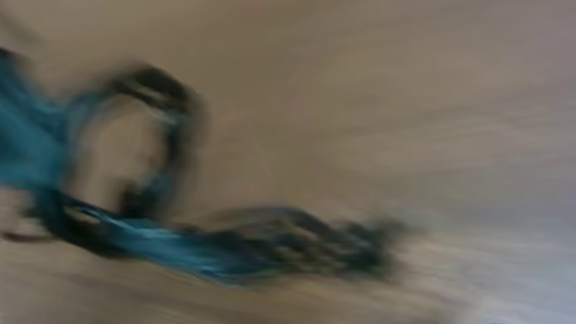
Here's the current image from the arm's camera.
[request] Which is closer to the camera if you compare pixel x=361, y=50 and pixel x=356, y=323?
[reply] pixel x=356, y=323
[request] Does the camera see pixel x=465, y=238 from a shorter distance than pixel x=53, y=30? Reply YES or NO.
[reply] YES
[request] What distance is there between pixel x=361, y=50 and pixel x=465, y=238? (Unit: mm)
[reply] 207 millimetres
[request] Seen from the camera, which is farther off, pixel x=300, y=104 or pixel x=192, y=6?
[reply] pixel x=192, y=6
